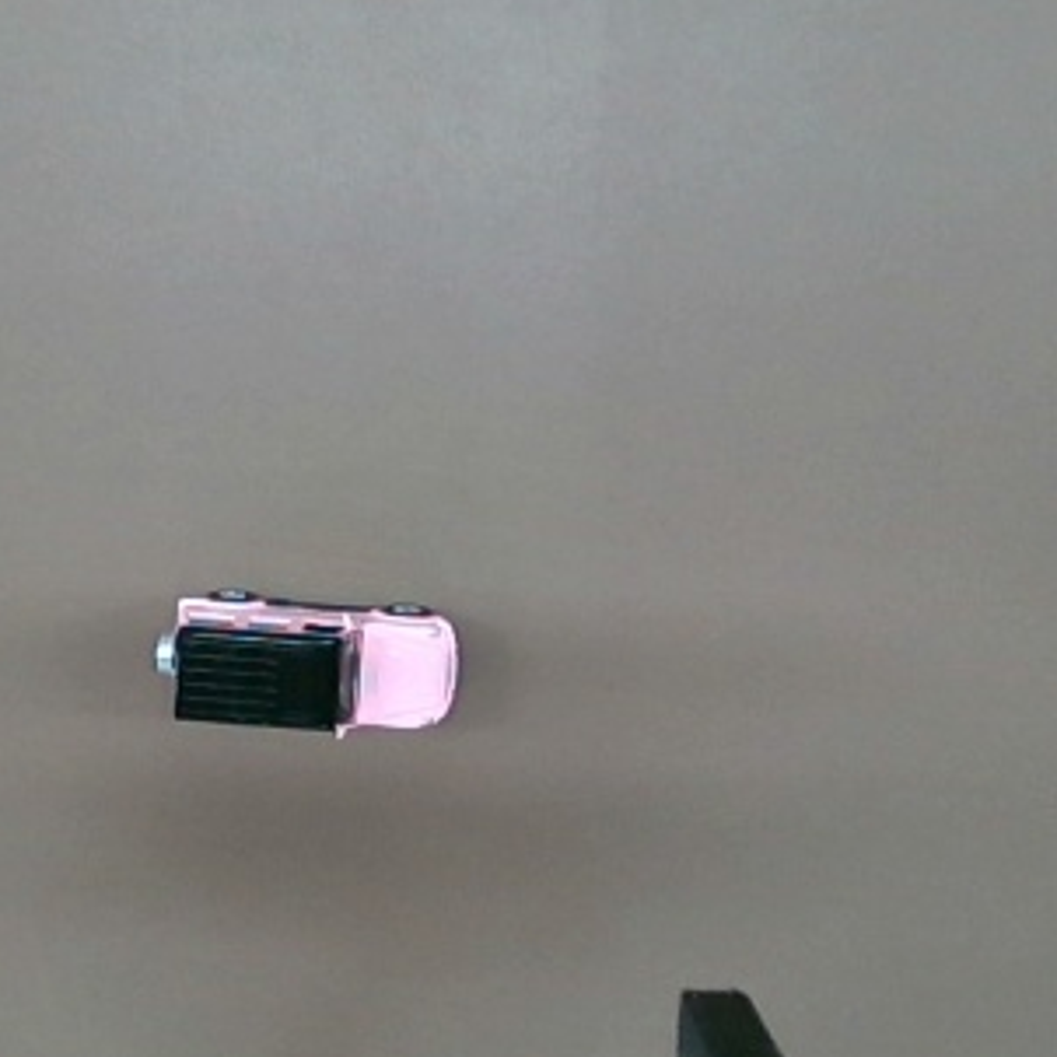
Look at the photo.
The estimated length of the pink jeep toy is 5.2 inches.
Edge to edge, the pink jeep toy spans 2.0 inches.
Judging by eye, the pink jeep toy is 22.7 inches from the camera.
